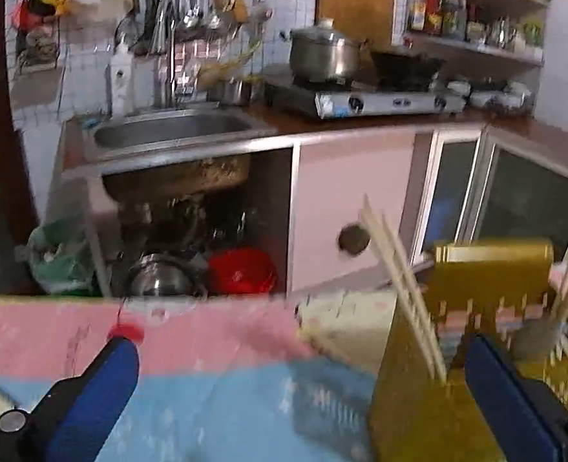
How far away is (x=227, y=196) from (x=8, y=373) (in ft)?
3.941

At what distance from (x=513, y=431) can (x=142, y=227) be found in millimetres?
1542

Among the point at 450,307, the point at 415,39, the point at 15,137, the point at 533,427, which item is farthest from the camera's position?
the point at 415,39

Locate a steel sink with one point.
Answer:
(170, 133)

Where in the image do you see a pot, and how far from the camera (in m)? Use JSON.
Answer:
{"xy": [322, 52], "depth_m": 1.202}

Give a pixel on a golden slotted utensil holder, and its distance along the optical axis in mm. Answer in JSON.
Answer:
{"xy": [435, 398], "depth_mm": 201}

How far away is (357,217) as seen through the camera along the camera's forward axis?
1412mm

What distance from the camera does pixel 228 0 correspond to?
1.263 metres

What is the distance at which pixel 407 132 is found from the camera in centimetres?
125.5

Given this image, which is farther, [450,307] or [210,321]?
[210,321]

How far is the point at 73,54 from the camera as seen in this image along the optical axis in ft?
3.759

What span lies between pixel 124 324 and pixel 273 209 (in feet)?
2.969

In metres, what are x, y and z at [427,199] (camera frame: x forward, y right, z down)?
(1.479, 0.555, -0.123)

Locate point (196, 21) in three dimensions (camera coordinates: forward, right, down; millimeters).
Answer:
(1211, -306, -715)

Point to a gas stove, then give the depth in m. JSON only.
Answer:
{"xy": [364, 101], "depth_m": 1.211}

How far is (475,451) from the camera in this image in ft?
0.777

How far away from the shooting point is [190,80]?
135.6 centimetres

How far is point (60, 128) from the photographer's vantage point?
1.240 m

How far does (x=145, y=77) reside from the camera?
129.9 cm

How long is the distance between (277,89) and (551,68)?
4.714 feet

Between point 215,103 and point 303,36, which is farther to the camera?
point 215,103
